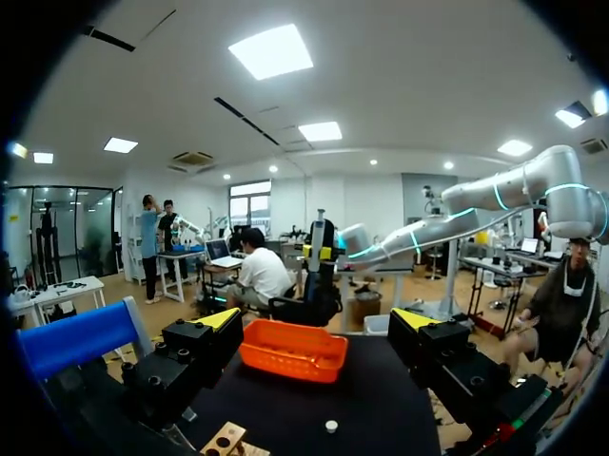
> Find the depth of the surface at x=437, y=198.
1.91 meters
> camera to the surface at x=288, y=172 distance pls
4.98 meters
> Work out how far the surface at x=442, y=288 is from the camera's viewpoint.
3.14 meters
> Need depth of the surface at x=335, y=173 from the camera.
5.16 meters
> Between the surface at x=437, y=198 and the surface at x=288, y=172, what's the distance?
3.87 meters
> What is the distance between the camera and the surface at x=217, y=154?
3.49 meters
